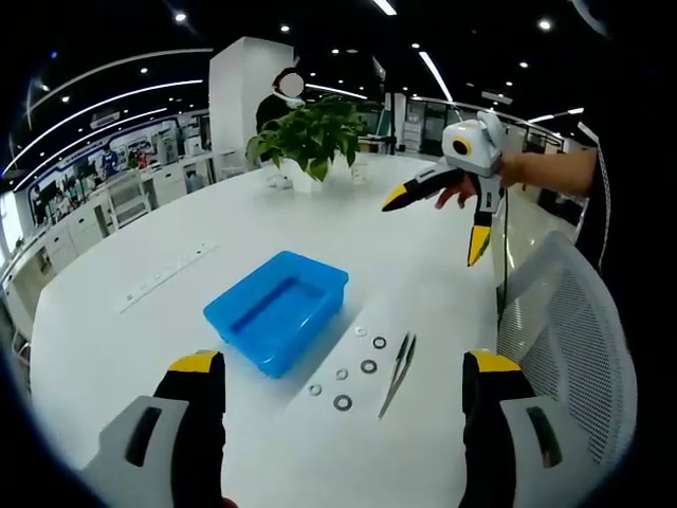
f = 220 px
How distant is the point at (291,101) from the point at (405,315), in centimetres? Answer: It's about 172.1 cm.
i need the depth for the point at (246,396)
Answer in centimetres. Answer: Somewhere near 19.5 cm.
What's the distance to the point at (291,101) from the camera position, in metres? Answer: 1.377 m.
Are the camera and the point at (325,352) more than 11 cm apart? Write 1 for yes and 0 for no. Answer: 1
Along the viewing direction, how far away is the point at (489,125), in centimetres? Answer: Looks like 19.8 cm.
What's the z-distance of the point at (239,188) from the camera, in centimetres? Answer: Looks like 83.9 cm.
